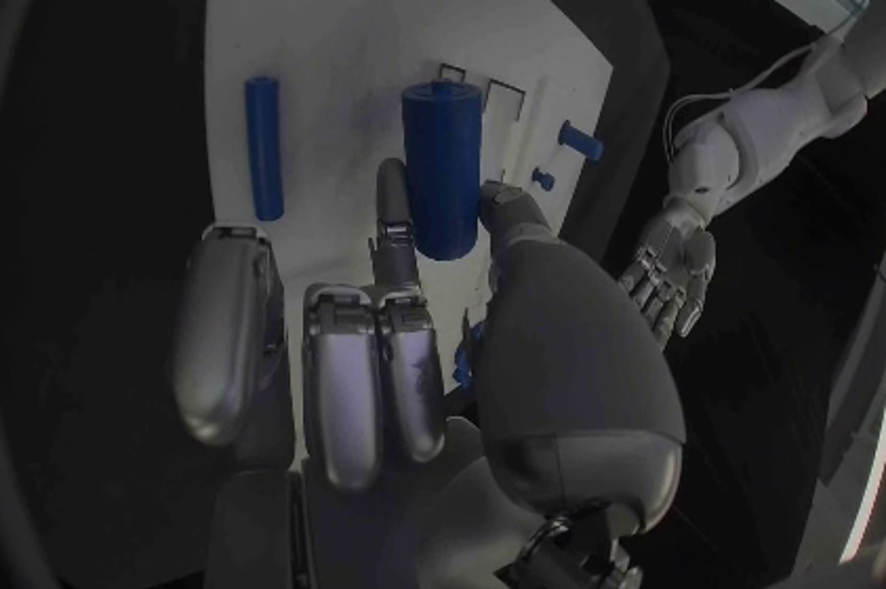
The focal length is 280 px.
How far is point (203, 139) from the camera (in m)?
0.09
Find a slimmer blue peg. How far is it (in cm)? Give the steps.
Location: (264, 144)
Endpoints: (261, 76), (267, 221)
Span in the image = √((267 - 261)² + (221 - 76)²) = 145 px
Physical span ≈ 5.0 cm
Distance = focal length × physical span / span in the image = 280 × 5.0 / 145 = 9.7 cm
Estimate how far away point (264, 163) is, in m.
0.10
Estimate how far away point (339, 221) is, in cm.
15.5
